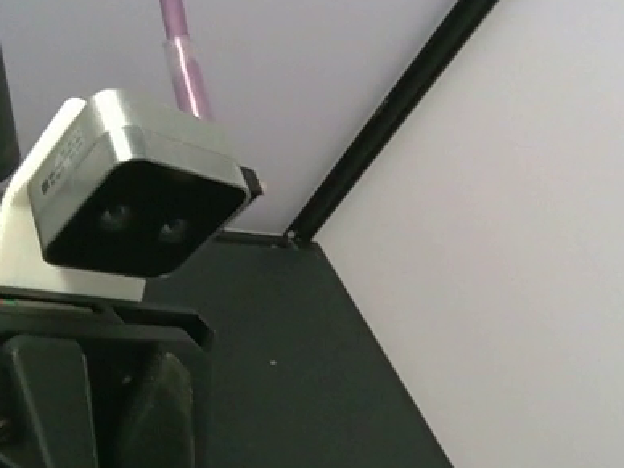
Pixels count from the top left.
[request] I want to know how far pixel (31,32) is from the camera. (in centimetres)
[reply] About 64 centimetres from the camera.
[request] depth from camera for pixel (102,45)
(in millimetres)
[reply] I'd say 679 millimetres.
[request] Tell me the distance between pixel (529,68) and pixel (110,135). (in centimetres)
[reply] Somewhere around 75 centimetres.
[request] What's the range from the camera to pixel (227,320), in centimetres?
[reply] It's 78 centimetres away.
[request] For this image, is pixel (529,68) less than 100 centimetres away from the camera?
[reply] yep
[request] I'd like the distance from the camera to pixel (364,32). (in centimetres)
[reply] Maybe 83 centimetres.
